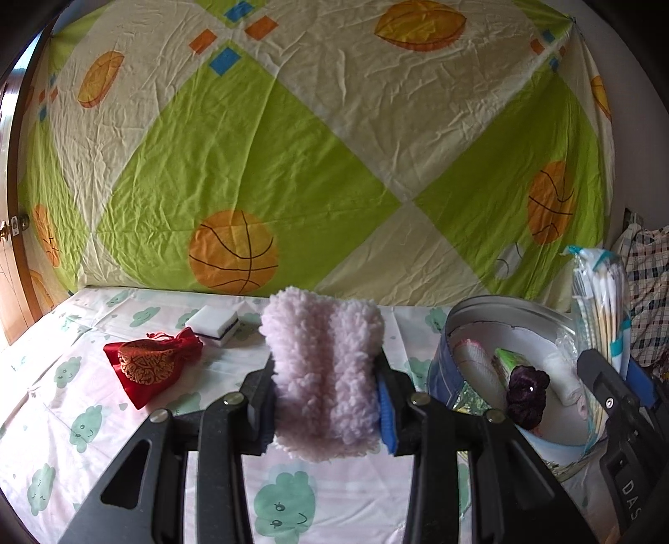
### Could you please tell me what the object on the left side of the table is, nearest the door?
It is a small red drawstring pouch with a gold-coloured design on it.

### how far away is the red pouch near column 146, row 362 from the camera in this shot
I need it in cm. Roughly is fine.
21 centimetres

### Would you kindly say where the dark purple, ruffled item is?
The dark purple, ruffled item is in the round tin on the right.

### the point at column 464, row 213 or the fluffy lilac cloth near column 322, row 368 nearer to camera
The fluffy lilac cloth near column 322, row 368

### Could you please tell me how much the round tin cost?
Sorry, the photo can't tell me that.

